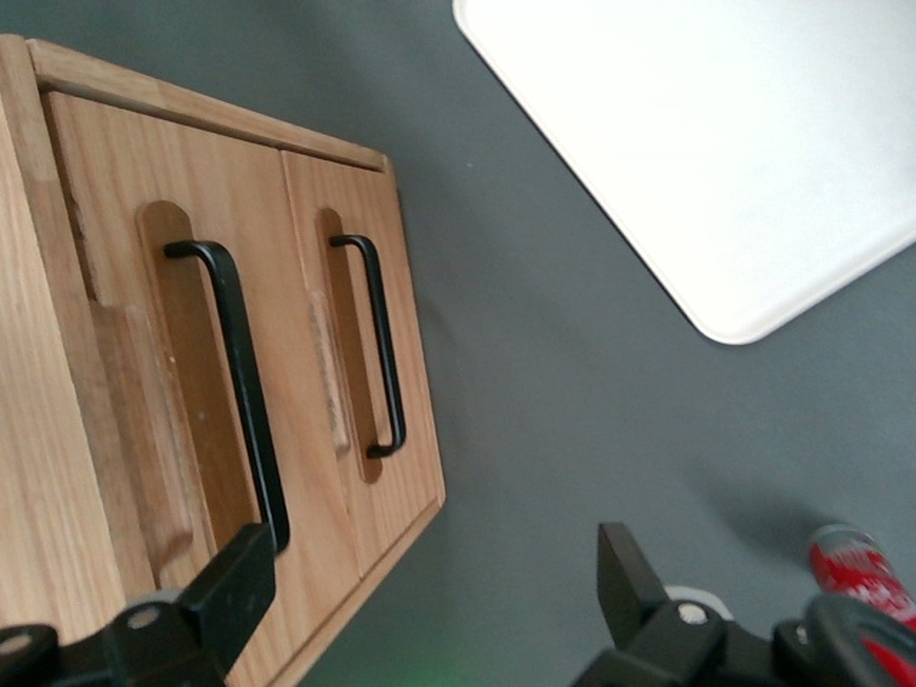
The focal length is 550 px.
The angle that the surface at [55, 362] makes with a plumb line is 86 degrees.
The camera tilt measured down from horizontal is 67 degrees.
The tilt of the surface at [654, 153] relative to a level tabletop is 1 degree.
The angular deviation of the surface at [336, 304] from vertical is 5 degrees.
